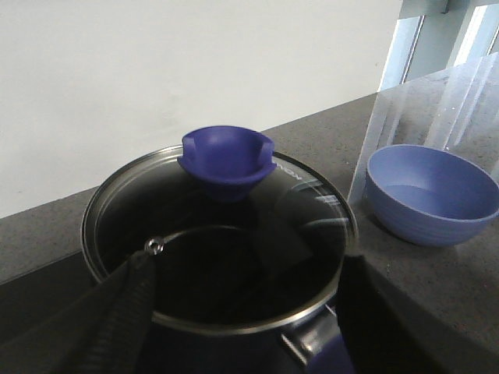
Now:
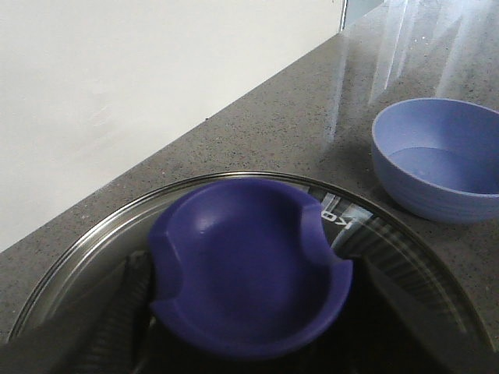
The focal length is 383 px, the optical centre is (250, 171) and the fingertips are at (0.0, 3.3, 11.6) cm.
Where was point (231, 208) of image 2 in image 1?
[228, 137]
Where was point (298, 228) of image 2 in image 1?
[259, 154]
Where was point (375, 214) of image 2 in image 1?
[325, 184]
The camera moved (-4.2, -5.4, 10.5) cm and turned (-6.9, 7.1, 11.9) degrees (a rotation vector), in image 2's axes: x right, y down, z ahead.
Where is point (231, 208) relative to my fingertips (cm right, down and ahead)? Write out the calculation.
In image 1: (228, 137)
Lens distortion: small
Corrected for the turn = (228, 137) rotated by (6.9, -7.1, -11.9) degrees = (168, 100)
Disparity in y = 100 - 208 = -108 px
Pixels from centre = 100 - 171 = -71 px
Depth = (focal length · move down - pixels from centre · move ahead) / disparity = (383 · (-5.4) - (-71) · 10.5) / (-108) = (-2068.2 - (-745.5)) / (-108) = -1322.7 / (-108) = 12.2 cm
Right of the camera = (x - centre x) · depth / focal length = (231 - 250) · 12.2 / 383 = -0.6 cm
Down from the camera = (y - centre y) · depth / focal length = (208 - 171) · 12.2 / 383 = 1.2 cm
From the fingertips = (right, down, depth) - fingertips = (-0.6, 1.2, 12.2) - (0.0, 3.3, 11.6) = (-0.6, -2.1, 0.6) cm
Would closing now pinch that exact spot? maybe
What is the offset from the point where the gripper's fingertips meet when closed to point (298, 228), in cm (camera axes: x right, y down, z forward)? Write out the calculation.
In image 1: (259, 154)
Lens distortion: small
Corrected for the turn = (259, 154) rotated by (6.9, -7.1, -11.9) degrees = (203, 111)
Disparity in y = 111 - 228 = -117 px
Pixels from centre = 111 - 171 = -60 px
Depth = (focal length · move down - pixels from centre · move ahead) / disparity = (383 · (-5.4) - (-60) · 10.5) / (-117) = (-2068.2 - (-630)) / (-117) = -1438.2 / (-117) = 12.3 cm
Right of the camera = (x - centre x) · depth / focal length = (298 - 250) · 12.3 / 383 = 1.5 cm
Down from the camera = (y - centre y) · depth / focal length = (228 - 171) · 12.3 / 383 = 1.8 cm
From the fingertips = (right, down, depth) - fingertips = (1.5, 1.8, 12.3) - (0.0, 3.3, 11.6) = (1.5, -1.5, 0.7) cm
Would closing now pinch that exact spot? maybe
